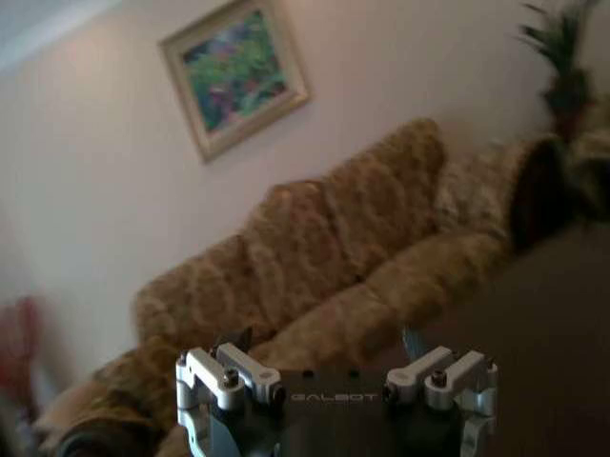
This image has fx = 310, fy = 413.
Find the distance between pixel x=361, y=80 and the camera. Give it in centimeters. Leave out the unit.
210
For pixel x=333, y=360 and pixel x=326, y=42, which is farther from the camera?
pixel x=326, y=42
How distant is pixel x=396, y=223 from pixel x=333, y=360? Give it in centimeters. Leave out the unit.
82
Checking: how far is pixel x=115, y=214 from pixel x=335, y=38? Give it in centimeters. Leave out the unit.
171
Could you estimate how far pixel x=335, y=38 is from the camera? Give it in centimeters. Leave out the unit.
209
